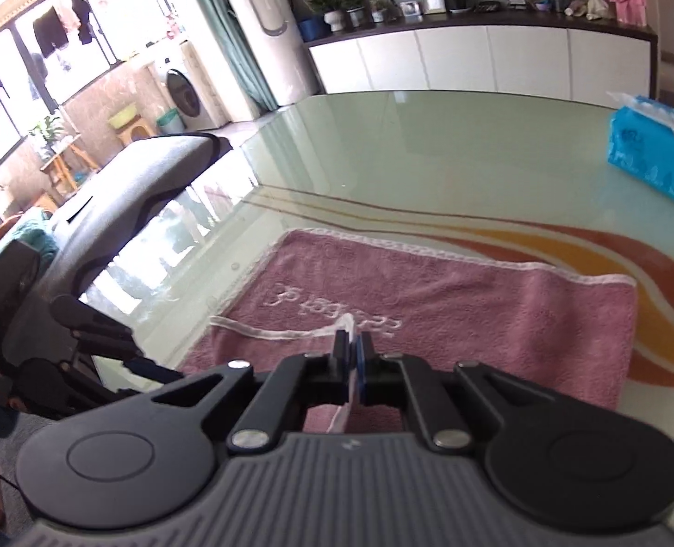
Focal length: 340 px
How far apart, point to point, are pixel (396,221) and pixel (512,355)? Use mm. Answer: 183
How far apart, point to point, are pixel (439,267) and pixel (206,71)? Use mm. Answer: 2791
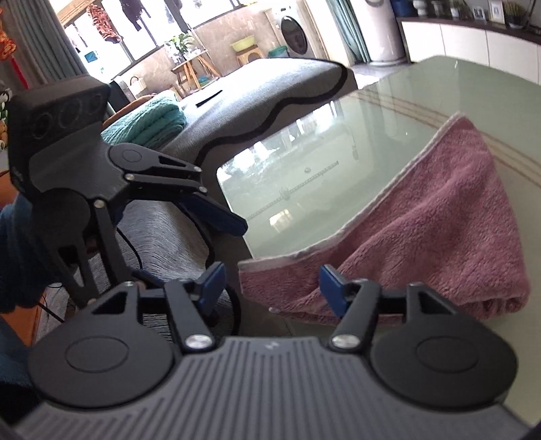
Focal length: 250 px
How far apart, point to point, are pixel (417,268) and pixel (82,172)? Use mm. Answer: 255
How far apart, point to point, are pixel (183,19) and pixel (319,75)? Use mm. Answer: 2718
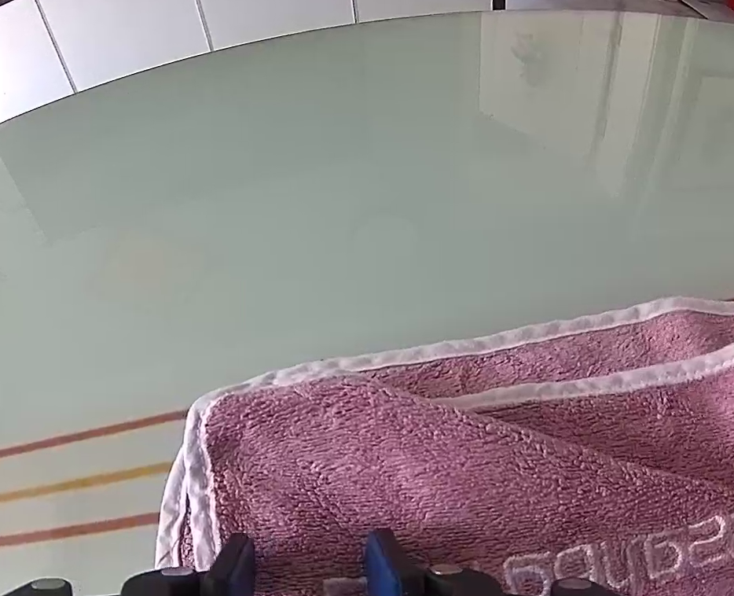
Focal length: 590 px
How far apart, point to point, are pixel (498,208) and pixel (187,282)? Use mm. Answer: 144
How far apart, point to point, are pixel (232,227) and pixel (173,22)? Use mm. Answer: 1317
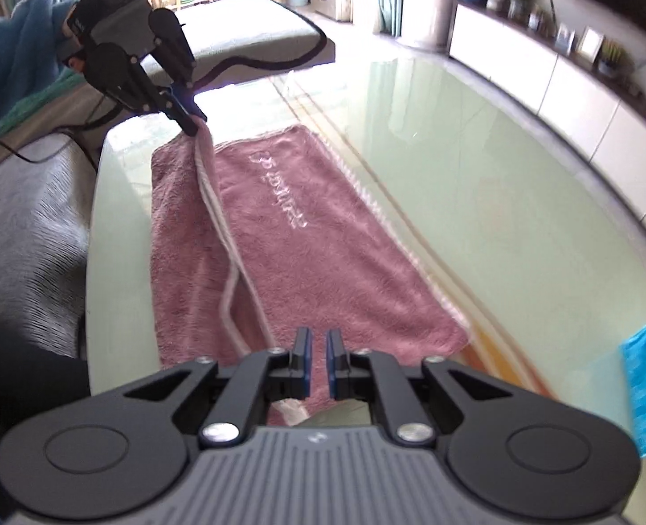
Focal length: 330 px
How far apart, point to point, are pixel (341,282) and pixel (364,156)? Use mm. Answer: 184
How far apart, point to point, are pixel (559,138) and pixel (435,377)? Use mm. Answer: 1764
